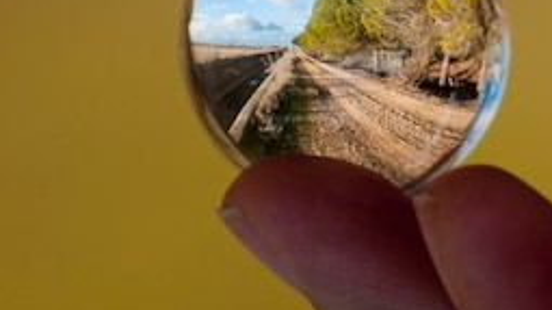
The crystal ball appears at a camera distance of 22.5 cm.
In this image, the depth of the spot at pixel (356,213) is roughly 21.0 cm.
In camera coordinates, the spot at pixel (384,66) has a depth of 22.6 cm.
